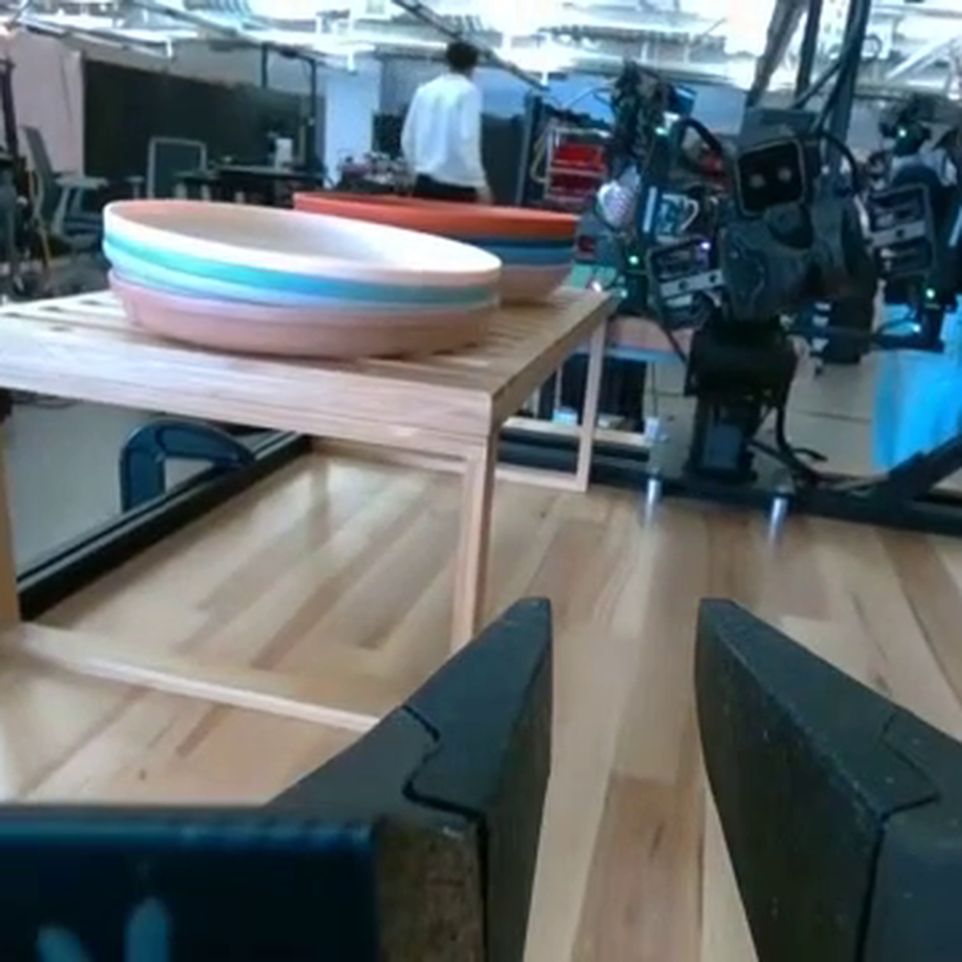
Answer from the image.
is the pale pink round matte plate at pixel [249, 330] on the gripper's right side No
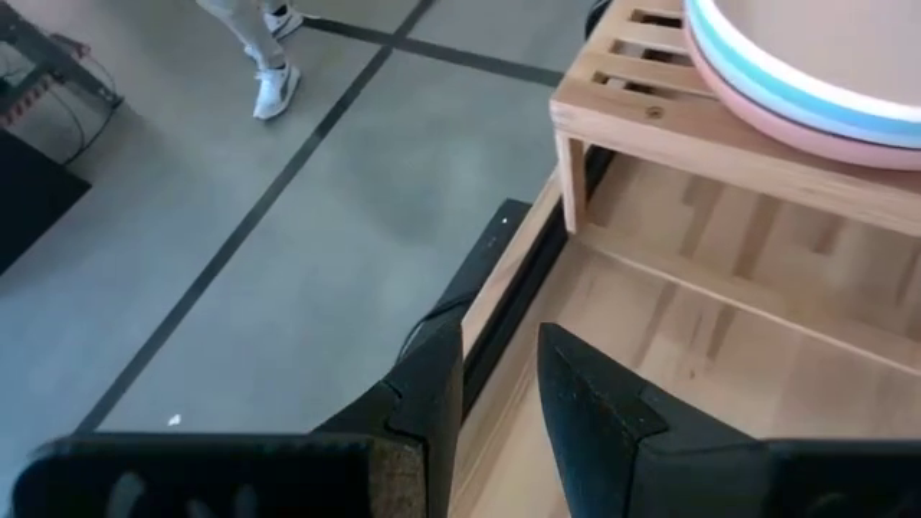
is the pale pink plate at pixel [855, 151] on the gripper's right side Yes
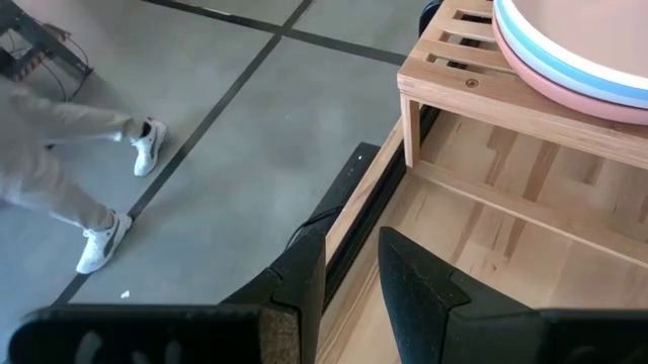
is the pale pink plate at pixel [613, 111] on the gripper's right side Yes
